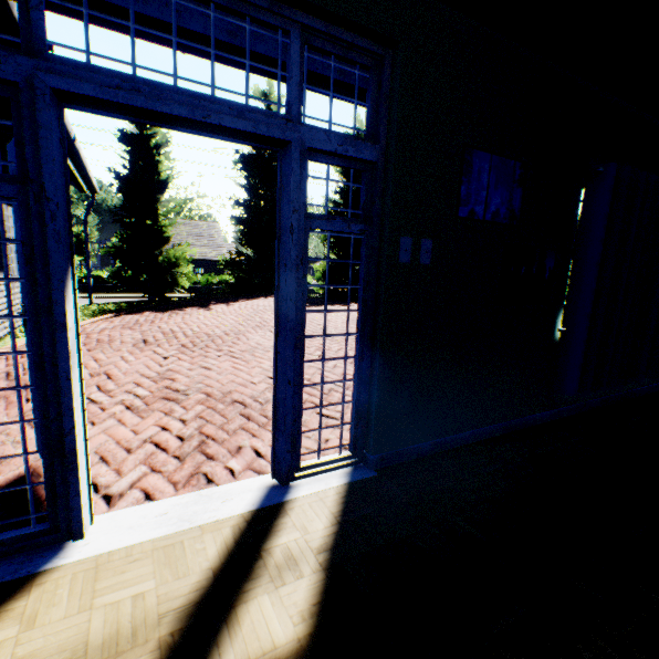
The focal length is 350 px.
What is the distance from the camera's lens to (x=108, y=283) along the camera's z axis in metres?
30.9

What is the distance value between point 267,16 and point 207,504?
112 inches

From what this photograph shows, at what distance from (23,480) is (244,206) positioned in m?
17.7

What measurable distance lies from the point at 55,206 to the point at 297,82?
1.46 m

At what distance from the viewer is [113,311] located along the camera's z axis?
9.42 metres

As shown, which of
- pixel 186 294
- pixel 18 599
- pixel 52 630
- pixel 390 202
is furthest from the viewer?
pixel 186 294

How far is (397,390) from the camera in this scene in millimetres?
2700

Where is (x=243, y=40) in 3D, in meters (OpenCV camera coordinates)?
(-0.70, -2.35, 2.87)

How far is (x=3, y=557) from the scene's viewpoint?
172 centimetres

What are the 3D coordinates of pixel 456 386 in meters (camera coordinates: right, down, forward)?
(1.07, 0.48, 3.02)

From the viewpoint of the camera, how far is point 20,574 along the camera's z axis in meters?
1.64

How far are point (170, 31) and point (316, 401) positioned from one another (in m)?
3.65

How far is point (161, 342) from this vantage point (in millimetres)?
6573

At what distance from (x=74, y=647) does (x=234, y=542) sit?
2.44ft

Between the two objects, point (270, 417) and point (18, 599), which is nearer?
point (18, 599)

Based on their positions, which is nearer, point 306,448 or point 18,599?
point 18,599

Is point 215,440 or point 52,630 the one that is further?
point 215,440

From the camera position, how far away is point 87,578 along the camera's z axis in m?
1.64

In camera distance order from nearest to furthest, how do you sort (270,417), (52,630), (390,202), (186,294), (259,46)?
1. (52,630)
2. (390,202)
3. (259,46)
4. (270,417)
5. (186,294)

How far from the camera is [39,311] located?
1.65 m

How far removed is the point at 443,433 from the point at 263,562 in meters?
1.84

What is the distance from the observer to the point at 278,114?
6.68 ft

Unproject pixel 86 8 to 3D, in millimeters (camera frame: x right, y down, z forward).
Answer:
(-1751, -2313, 2517)
